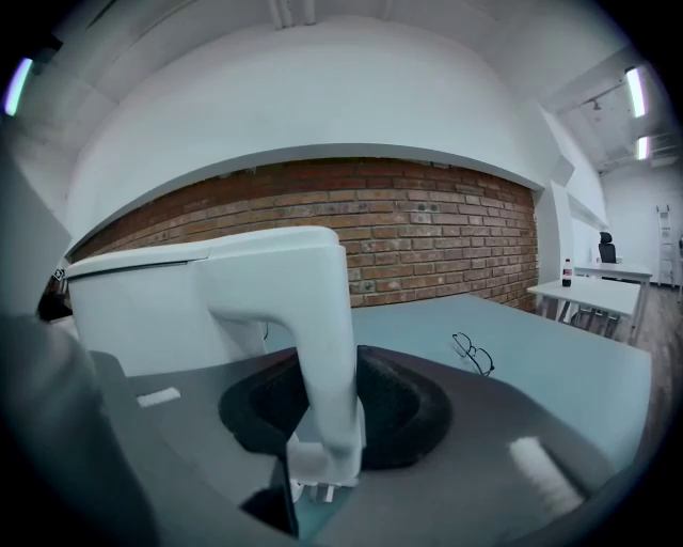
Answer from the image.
**Tell me the distance from the viewpoint to the spot at pixel 479,192. Report lengths in meters. Format: JSON**
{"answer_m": 0.710}

**How far off is the spot at pixel 363,302 from whoever took this picture (meters)? Format: JSON**
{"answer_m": 0.709}

**depth of the spot at pixel 460,278
Report lengths in meters. Format: JSON**
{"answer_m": 0.727}

**So how far away from us is the spot at pixel 264,200 in this picture (meters)? Format: JSON**
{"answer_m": 0.674}

**What's the camera's distance to the spot at pixel 437,303 (meters)? Format: JSON**
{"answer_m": 0.640}

